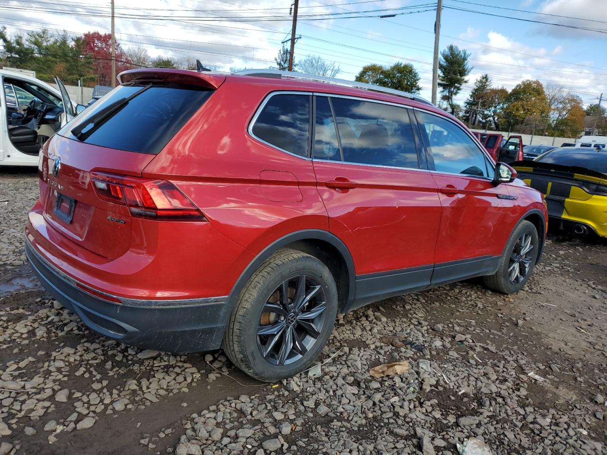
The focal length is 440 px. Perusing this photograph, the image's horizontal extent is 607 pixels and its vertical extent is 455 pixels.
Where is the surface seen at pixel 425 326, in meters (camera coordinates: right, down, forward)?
(1.04, 0.85, 3.76)

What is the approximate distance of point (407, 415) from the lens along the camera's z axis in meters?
2.57

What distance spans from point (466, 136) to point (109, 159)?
306 cm

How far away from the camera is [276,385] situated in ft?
9.05

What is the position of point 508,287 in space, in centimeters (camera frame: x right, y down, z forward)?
(216, 63, 465)

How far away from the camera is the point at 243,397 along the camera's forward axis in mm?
2604

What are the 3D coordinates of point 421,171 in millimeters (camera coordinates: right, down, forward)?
(902, -430, 3377)

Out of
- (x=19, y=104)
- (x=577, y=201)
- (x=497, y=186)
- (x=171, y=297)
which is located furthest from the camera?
(x=19, y=104)

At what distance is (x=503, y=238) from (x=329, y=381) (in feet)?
8.12

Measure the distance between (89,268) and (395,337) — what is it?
230 centimetres

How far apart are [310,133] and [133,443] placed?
6.46 ft

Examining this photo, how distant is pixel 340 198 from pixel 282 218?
492mm

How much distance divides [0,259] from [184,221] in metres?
3.26

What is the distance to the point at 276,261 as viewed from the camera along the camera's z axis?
254 cm

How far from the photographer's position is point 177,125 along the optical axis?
226cm

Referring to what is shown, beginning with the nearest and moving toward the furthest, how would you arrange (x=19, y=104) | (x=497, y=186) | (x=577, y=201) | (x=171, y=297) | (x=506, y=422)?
(x=171, y=297), (x=506, y=422), (x=497, y=186), (x=577, y=201), (x=19, y=104)

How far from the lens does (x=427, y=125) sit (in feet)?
11.7

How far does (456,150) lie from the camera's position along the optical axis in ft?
12.6

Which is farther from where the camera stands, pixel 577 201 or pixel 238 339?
pixel 577 201

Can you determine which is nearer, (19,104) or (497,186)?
(497,186)

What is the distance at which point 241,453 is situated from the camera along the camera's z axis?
85.7 inches

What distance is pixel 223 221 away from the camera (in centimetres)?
224

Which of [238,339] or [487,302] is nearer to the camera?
[238,339]
